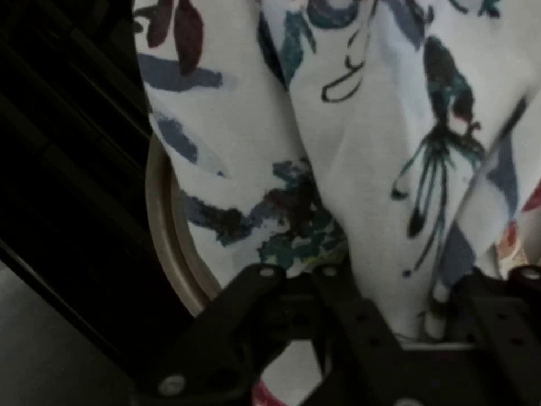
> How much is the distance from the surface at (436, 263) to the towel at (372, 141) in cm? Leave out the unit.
4.1
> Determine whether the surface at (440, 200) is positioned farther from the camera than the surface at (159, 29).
No.
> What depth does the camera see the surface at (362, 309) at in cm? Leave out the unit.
9.8
